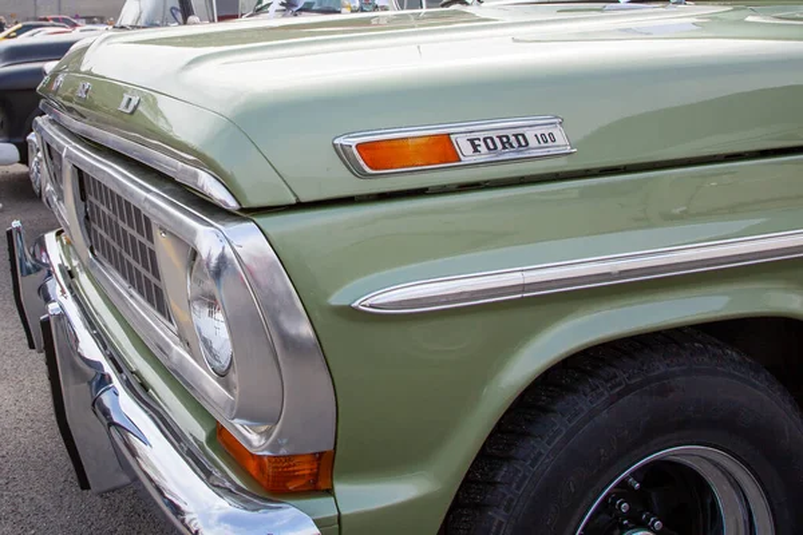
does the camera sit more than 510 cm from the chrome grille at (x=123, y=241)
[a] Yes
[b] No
[b]
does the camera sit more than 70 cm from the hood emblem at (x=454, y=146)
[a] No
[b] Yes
[b]
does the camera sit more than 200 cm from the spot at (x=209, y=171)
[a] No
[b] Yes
[a]
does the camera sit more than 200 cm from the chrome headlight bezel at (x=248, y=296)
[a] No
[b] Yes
[a]
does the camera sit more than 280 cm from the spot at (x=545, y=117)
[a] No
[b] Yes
[a]
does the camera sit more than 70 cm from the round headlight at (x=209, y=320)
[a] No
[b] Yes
[b]
